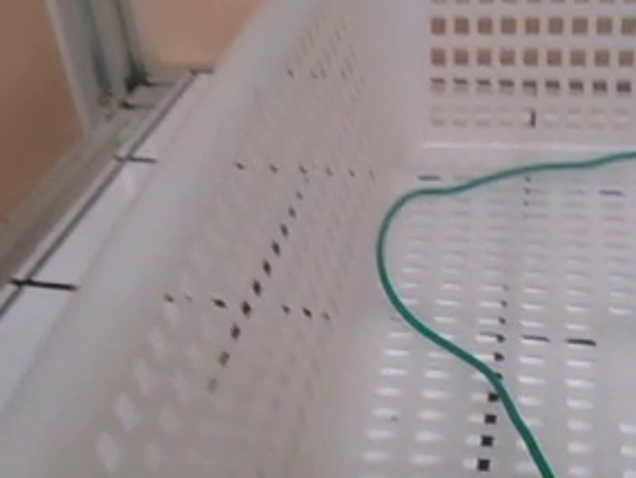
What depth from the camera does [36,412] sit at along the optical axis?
0.16 m

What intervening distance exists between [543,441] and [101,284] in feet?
0.50

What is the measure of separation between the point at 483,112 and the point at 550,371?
15.7 centimetres

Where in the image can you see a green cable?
[538, 459]

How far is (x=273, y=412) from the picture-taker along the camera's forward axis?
27.4 cm

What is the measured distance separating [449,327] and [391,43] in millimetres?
142

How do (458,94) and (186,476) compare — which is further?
(458,94)

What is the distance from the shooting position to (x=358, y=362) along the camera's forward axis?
307mm

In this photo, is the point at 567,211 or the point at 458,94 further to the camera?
the point at 458,94

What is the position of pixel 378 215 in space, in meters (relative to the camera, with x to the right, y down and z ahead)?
(0.026, -0.010, 0.371)

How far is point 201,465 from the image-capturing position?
227 mm

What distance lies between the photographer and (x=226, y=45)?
54.8 centimetres

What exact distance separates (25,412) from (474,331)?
188mm

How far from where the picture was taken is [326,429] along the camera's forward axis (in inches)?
11.15

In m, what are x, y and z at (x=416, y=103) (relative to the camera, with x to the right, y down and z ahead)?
(0.046, -0.062, 0.409)

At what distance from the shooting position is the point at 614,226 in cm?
36.0

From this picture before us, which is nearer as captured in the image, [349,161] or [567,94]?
[349,161]

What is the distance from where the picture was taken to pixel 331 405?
291 millimetres
